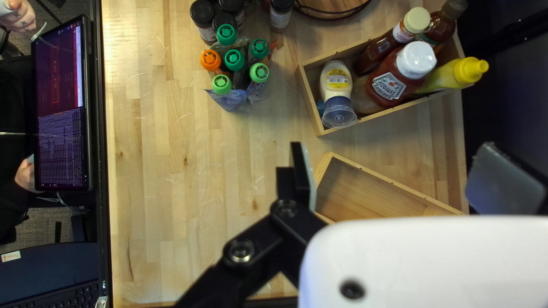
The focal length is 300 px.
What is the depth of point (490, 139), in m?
0.78
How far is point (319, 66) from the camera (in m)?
0.61
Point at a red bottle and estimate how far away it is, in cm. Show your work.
Location: (394, 80)
Opposite edges: (386, 58), (417, 88)
Size in pixels = √((417 − 386)² + (88 − 58)²) = 43 px
Physical size ≈ 7.1 cm
Distance = focal length × physical size / size in pixels = 300 × 7.1 / 43 = 49.5 cm
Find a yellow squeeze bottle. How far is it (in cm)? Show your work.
Location: (455, 75)
Opposite edges: (448, 62), (452, 88)
Size in pixels = √((452 − 448)² + (88 − 62)²) = 26 px
Physical size ≈ 4.2 cm
Distance = focal length × physical size / size in pixels = 300 × 4.2 / 26 = 48.5 cm
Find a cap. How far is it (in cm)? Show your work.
Location: (415, 59)
Opposite edges: (404, 46), (427, 73)
Size in pixels = √((427 − 404)² + (73 − 46)²) = 35 px
Physical size ≈ 5.2 cm
Distance = focal length × physical size / size in pixels = 300 × 5.2 / 35 = 44.6 cm
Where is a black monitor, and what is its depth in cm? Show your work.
Location: (60, 48)
Opposite edges: (60, 26), (62, 190)
Size in pixels = √((62 − 60)² + (190 − 26)²) = 164 px
Physical size ≈ 35.6 cm
Distance = focal length × physical size / size in pixels = 300 × 35.6 / 164 = 65.1 cm
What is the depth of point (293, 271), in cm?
10.7
